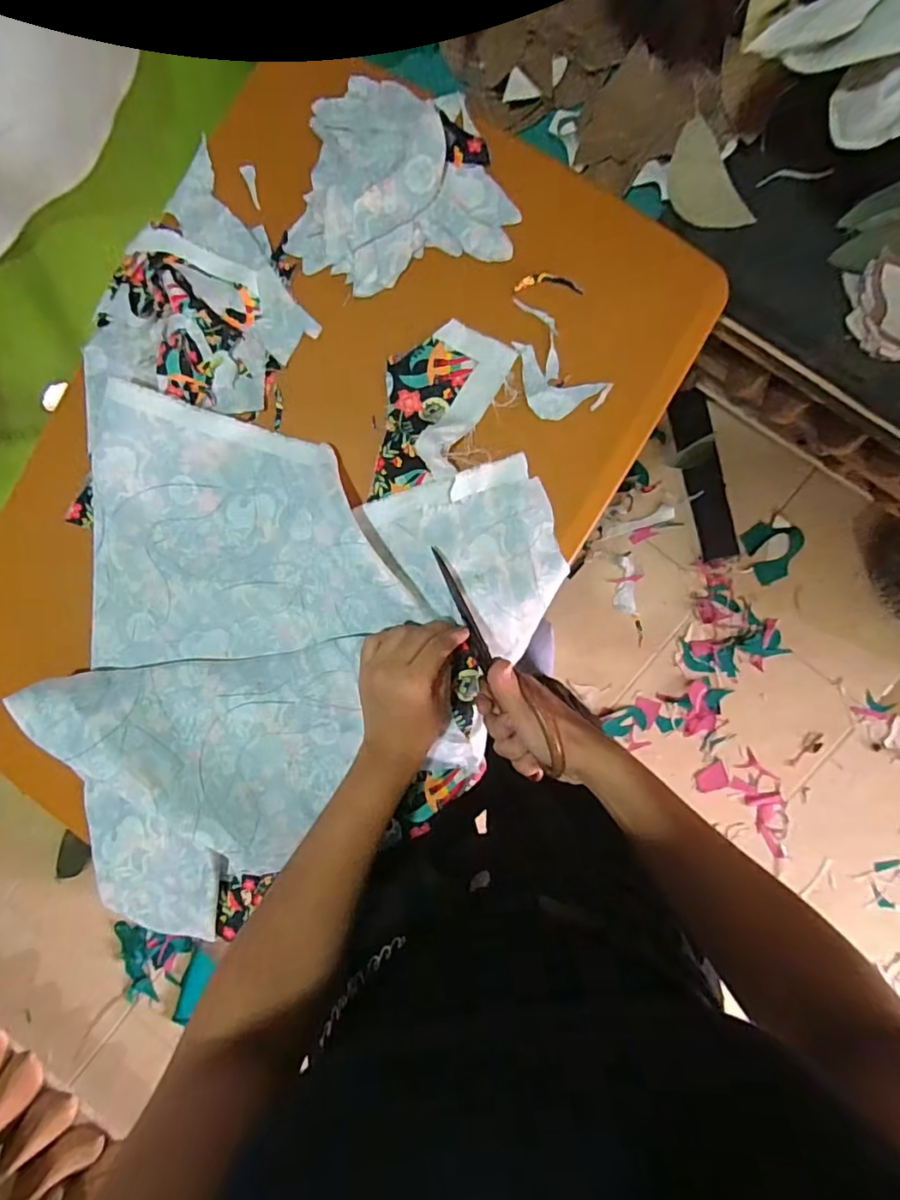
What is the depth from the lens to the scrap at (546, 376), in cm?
47.7
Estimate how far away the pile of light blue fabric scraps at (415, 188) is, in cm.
47.4
